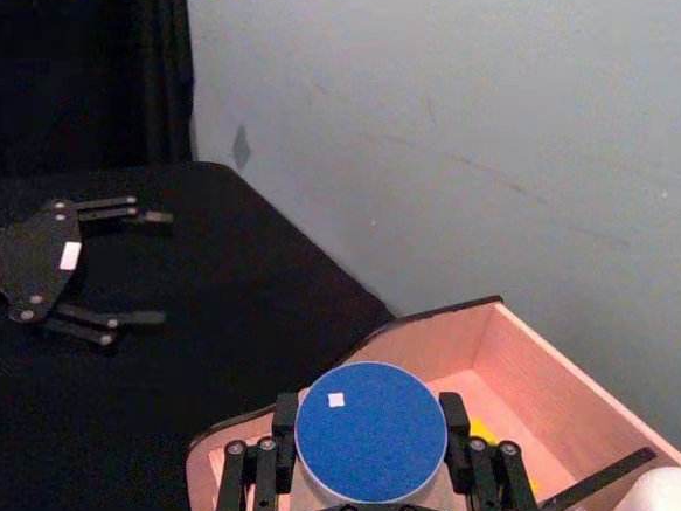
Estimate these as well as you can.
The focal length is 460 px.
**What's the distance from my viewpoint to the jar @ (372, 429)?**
13.7 centimetres

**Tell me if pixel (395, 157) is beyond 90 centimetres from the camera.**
No

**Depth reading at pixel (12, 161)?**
77.8 centimetres

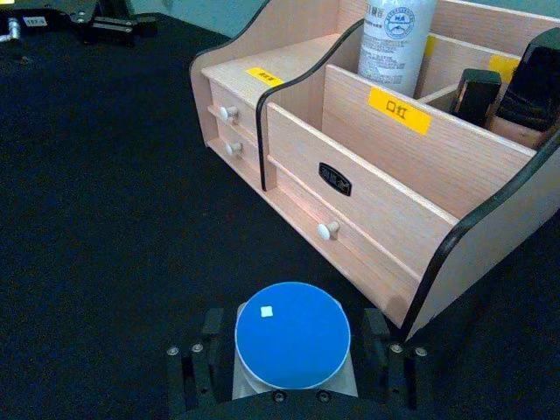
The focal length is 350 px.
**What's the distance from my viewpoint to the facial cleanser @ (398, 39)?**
22.5 centimetres

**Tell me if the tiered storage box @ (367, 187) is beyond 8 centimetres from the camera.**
Yes

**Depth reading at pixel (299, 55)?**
34.4 centimetres

